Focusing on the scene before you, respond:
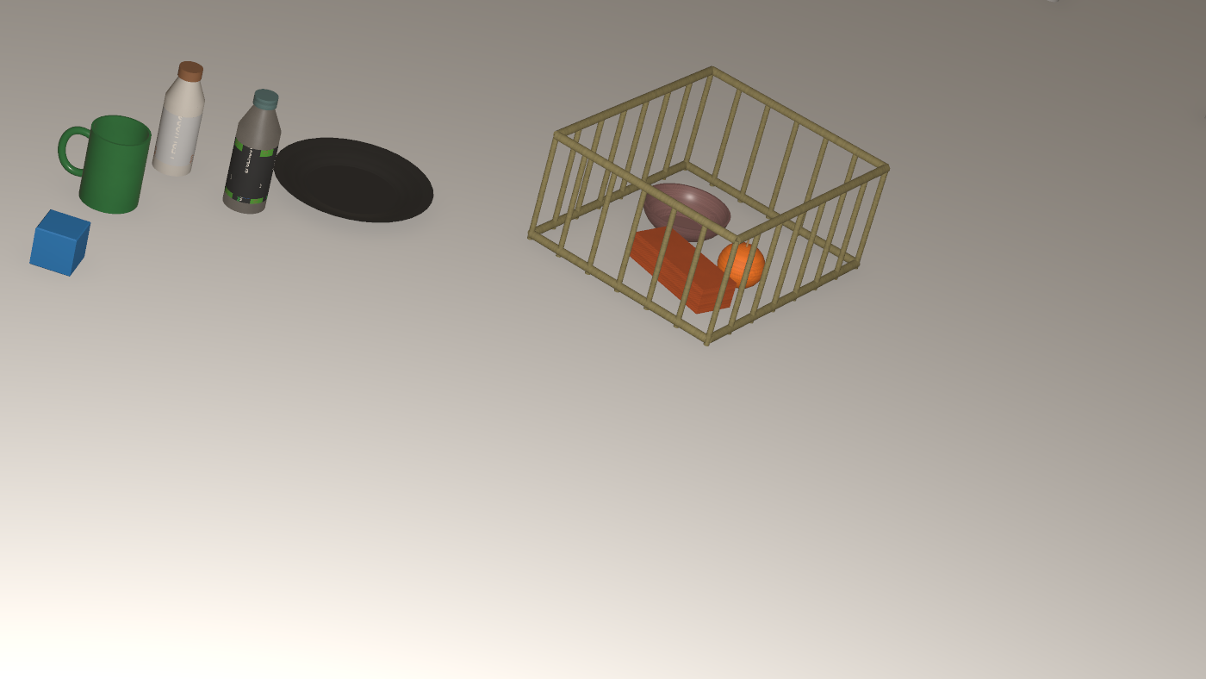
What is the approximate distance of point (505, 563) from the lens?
406.3 centimetres

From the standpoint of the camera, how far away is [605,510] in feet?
13.773

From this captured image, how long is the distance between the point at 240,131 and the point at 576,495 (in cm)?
67.7

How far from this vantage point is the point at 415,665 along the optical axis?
386.5 cm

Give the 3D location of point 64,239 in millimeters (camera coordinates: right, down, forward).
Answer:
(-633, -117, 4329)

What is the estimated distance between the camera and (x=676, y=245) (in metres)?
4.686

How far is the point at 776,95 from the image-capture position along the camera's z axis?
5.196 metres

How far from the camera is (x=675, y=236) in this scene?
470.4cm

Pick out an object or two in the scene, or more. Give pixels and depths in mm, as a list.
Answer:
- bowl (692, 200): 4829 mm
- plate (353, 180): 4698 mm

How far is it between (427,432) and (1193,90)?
5.757 ft

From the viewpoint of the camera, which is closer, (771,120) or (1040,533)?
(1040,533)

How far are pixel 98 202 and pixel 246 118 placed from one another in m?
0.209

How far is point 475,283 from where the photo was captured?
4.559 metres

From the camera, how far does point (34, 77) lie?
4738 millimetres

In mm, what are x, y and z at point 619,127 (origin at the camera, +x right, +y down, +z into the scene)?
(22, -272, 4731)

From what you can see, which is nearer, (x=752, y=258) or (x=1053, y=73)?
(x=752, y=258)

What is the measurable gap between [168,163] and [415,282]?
35.3cm

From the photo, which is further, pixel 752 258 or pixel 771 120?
pixel 771 120
